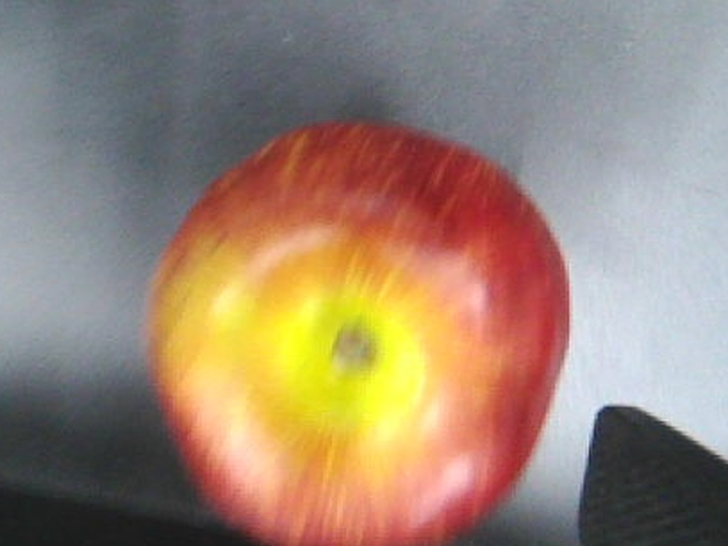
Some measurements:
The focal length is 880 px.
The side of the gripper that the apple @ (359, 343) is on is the right.
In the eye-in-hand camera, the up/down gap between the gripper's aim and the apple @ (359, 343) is 1 cm up.
